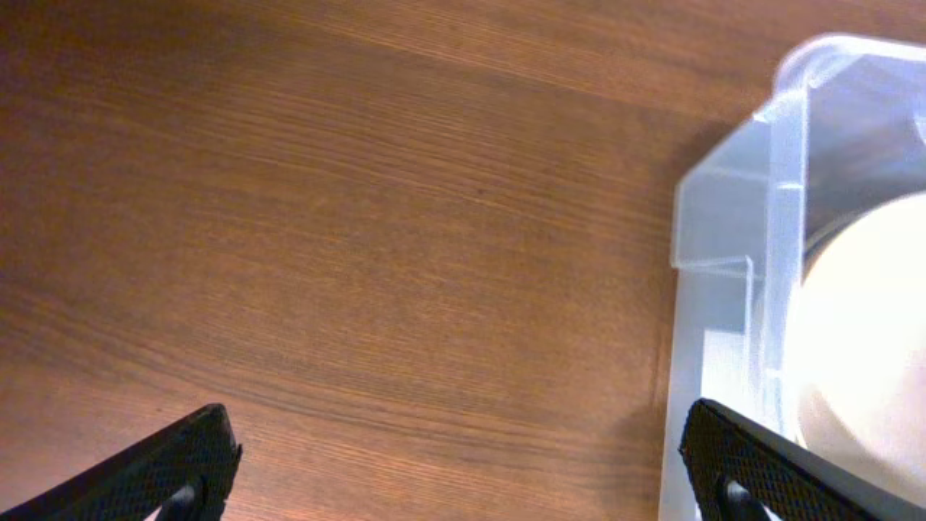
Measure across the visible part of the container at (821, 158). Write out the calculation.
True span ~ 25.9 cm
Edge pixels: (664, 452), (879, 40)
Span in pixels = sqrt((879 - 664)**2 + (452 - 40)**2) = 465 px
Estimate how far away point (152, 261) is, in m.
0.323
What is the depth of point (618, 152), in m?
0.347
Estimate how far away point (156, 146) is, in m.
0.334
